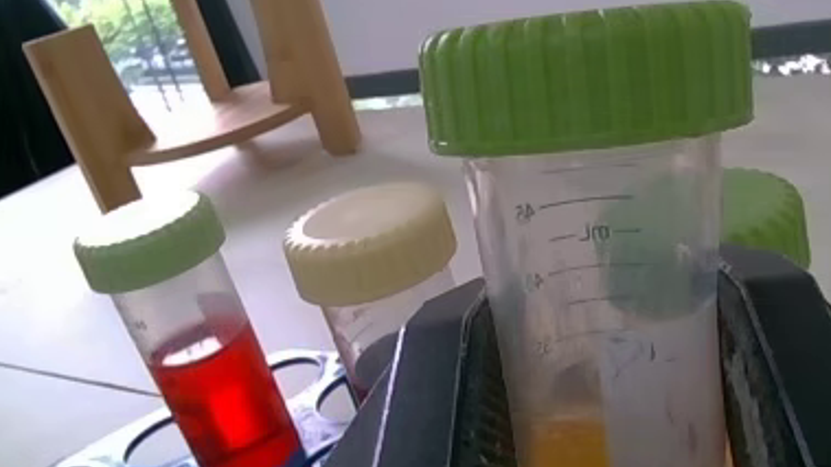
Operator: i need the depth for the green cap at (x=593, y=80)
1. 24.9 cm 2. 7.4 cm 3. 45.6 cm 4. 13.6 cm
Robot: 2
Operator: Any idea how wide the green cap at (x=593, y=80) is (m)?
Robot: 0.012 m
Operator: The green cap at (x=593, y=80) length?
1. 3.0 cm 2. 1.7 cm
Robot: 1
